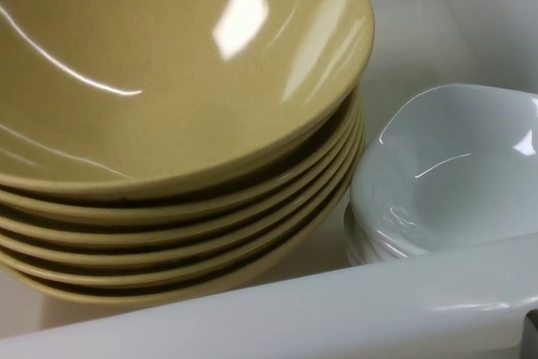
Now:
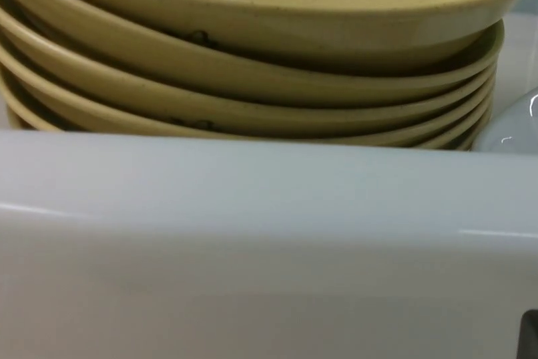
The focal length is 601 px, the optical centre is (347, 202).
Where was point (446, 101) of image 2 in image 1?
[316, 170]
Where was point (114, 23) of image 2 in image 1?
[58, 209]
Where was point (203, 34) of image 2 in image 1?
[123, 199]
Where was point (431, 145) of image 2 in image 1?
[313, 202]
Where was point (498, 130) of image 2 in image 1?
[369, 157]
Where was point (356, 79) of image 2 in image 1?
[242, 192]
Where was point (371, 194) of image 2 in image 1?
[255, 331]
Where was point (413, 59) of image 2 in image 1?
[281, 157]
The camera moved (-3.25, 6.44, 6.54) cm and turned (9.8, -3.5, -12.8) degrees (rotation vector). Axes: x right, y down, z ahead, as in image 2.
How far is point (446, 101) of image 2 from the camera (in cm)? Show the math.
In image 1: (316, 170)
Lens distortion: small
With the camera's turn undone = (316, 170) rotated by (-9.8, 3.5, 12.8) degrees = (349, 270)
Parallax in y = 270 - 101 = 169 px
Pixels from centre = 270 - 202 = 68 px
Depth = (focal length * move down - pixels from centre * move ahead) / parallax = (601 * 6.44 - 68 * 6.54) / 169 = (3870.44 - 444.72) / 169 = 3425.72 / 169 = 20.3 cm
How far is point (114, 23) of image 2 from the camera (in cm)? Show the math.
In image 1: (58, 209)
Lens distortion: small
With the camera's turn undone = (58, 209) rotated by (-9.8, 3.5, 12.8) degrees = (94, 251)
Parallax in y = 251 - 23 = 228 px
Pixels from centre = 251 - 202 = 49 px
Depth = (focal length * move down - pixels from centre * move ahead) / parallax = (601 * 6.44 - 49 * 6.54) / 228 = (3870.44 - 320.46) / 228 = 3549.98 / 228 = 15.6 cm
